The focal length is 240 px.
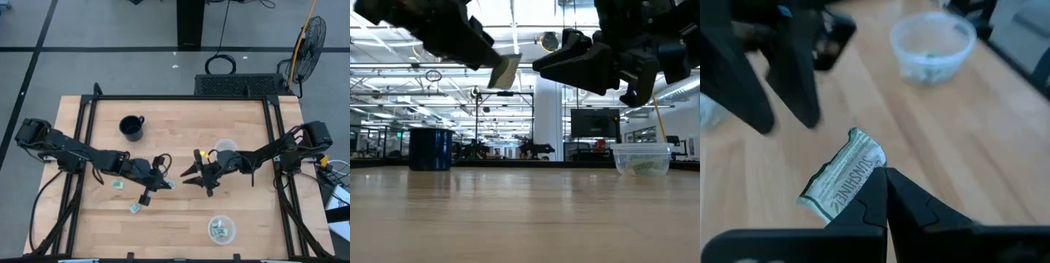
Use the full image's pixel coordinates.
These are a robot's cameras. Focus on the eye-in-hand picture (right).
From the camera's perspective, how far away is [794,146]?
28.1 centimetres

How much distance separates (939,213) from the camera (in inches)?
2.55

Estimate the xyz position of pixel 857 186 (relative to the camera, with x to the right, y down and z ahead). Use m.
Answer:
(-0.010, 0.028, 0.123)

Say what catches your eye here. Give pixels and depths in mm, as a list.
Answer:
- Stevia sachet (844, 177): 124 mm

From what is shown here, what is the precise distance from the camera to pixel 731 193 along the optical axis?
24.7 cm

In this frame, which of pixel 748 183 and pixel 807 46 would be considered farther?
pixel 748 183

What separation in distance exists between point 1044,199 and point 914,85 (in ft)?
0.638

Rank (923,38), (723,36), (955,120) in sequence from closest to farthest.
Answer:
(723,36), (955,120), (923,38)

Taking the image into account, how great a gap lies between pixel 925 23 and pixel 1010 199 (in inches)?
10.02

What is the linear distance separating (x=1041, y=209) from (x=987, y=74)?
18.7 cm

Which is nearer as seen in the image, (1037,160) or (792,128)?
(1037,160)

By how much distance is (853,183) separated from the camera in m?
0.123

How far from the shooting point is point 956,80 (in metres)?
0.332

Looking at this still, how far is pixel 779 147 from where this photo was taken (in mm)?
281

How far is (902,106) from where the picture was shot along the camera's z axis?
1.013ft

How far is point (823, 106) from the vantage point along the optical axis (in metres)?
0.316

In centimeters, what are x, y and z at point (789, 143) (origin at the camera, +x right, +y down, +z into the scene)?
(-10.5, 1.5, 28.4)

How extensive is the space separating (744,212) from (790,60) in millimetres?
176
